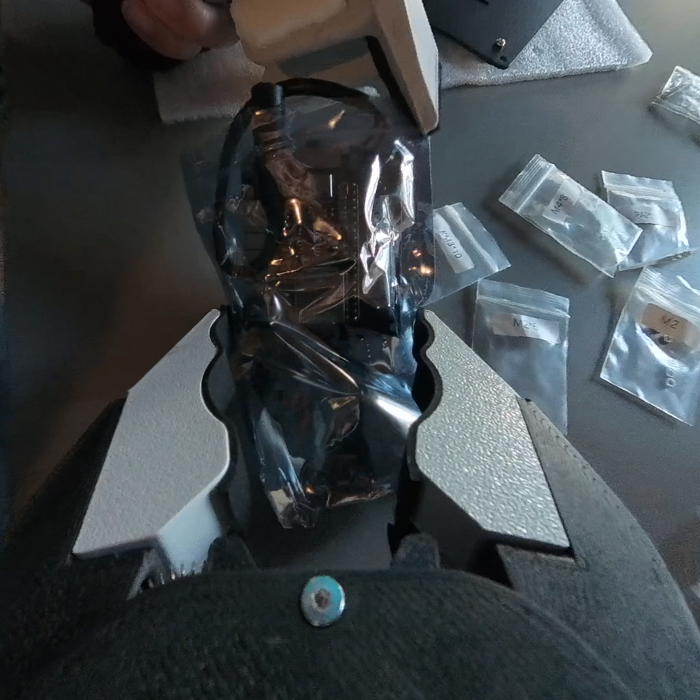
(1) what depth is the spot at pixel (29, 522) at
A: 12.0 centimetres
B: 6.1 centimetres
C: 3.1 centimetres
Solution: B
(2) Judging from the image, how far is the spot at pixel (354, 225) from the spot at pixel (616, 406)?
A: 6.2 centimetres
B: 29.8 centimetres
C: 65.4 centimetres
D: 13.6 centimetres
Solution: D
(3) Given the spot at pixel (265, 154) and the spot at pixel (57, 112), return the one farther from the camera.
A: the spot at pixel (57, 112)
B: the spot at pixel (265, 154)
Solution: A
(4) i need the depth for the spot at pixel (354, 225)
A: 11.4 centimetres
B: 19.6 centimetres
Solution: A
